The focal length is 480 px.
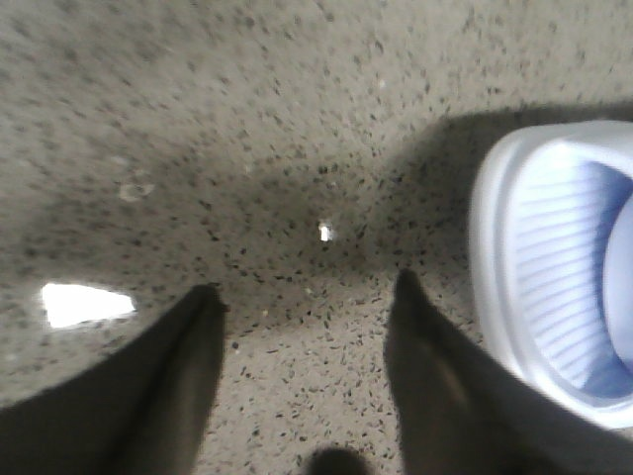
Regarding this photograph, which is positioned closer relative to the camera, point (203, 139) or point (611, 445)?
point (611, 445)

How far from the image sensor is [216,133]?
0.508 ft

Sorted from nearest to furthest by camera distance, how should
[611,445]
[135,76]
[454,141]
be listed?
[611,445]
[135,76]
[454,141]

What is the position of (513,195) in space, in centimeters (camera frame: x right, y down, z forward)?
(5.8, -0.6, 14.5)

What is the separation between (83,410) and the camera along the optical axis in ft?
0.219

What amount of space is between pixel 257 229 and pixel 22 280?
0.237ft

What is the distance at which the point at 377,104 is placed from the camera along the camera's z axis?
0.541ft

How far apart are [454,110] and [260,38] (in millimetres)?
70

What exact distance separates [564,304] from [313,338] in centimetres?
8.5

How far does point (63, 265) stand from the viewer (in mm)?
150

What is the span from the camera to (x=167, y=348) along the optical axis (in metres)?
0.085

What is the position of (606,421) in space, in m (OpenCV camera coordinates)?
(0.095, 0.067, 0.160)

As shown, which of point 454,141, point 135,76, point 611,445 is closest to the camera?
point 611,445

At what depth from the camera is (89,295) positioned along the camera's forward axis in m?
0.152

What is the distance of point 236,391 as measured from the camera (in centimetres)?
16.7

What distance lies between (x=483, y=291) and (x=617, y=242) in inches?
1.97

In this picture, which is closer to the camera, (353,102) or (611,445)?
(611,445)

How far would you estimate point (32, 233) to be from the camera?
0.480 ft

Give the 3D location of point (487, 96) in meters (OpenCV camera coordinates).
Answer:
(0.060, -0.042, 0.172)

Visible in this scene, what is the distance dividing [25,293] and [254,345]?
7.3cm

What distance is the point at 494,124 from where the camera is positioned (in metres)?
0.174

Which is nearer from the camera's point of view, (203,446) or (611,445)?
(611,445)
